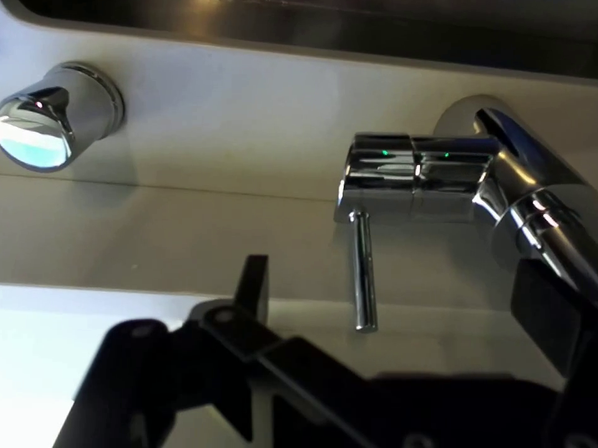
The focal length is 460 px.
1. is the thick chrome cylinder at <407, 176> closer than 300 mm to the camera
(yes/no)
yes
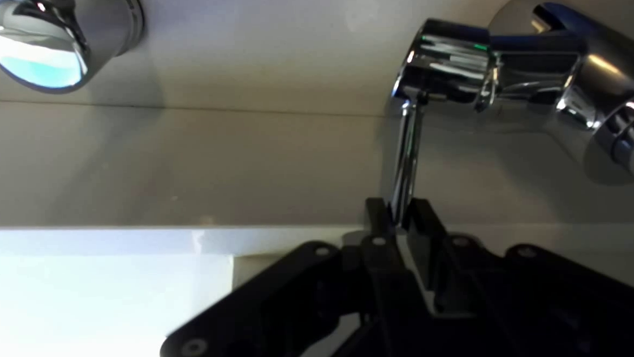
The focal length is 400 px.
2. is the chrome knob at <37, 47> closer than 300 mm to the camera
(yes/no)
yes
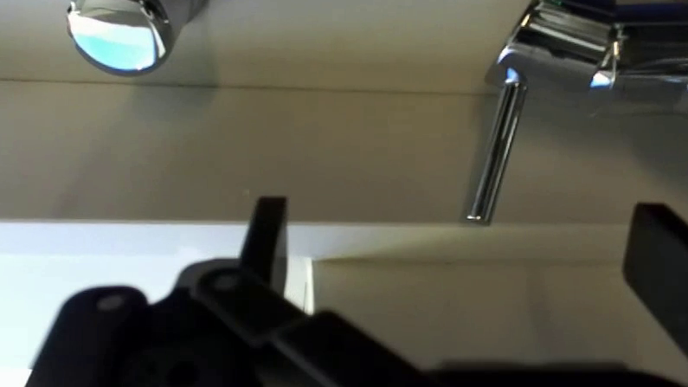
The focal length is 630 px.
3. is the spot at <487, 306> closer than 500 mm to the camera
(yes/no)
yes
